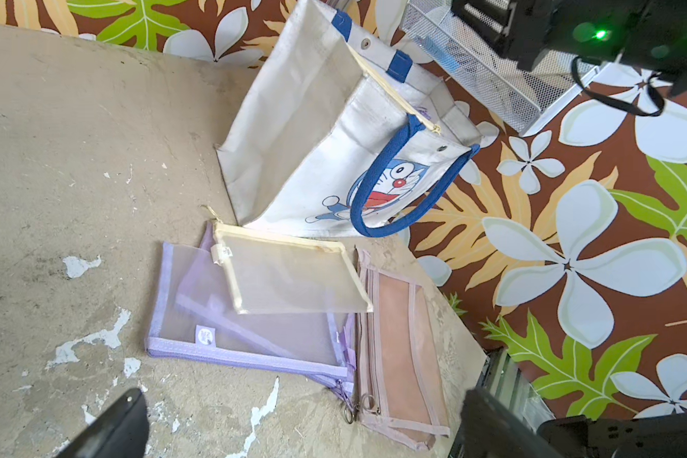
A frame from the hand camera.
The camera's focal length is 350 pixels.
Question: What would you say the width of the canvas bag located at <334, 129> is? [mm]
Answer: 299 millimeters

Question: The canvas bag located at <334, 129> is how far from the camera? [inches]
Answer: 14.3 inches

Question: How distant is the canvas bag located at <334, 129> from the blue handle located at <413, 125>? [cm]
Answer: 8.1 centimeters

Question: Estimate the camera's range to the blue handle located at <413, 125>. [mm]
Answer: 355 millimeters

